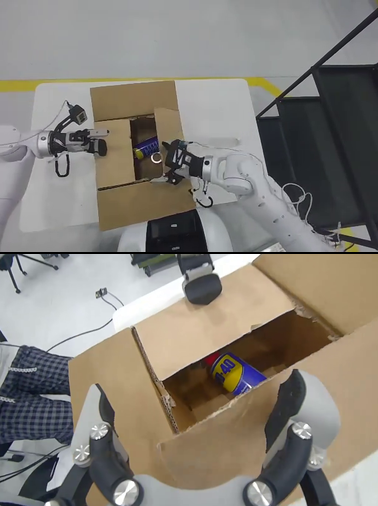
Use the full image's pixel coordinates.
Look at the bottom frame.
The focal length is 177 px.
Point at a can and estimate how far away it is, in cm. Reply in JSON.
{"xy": [234, 373], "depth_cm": 31.0}
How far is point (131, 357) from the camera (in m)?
0.27
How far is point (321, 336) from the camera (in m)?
0.23
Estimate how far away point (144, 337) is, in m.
0.28
